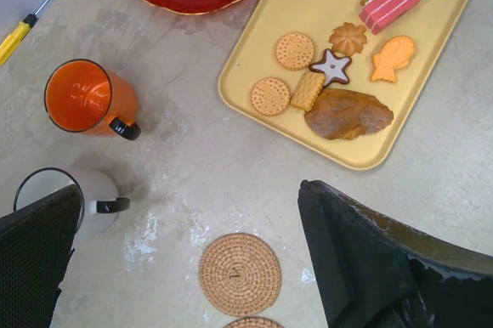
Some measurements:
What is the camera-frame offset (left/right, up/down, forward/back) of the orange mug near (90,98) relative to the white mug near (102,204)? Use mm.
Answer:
Left: 46 millimeters, then up: 125 millimeters, then forward: 97 millimeters.
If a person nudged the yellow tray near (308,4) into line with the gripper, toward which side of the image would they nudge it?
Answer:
Left.
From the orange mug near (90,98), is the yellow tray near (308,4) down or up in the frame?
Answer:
Up.
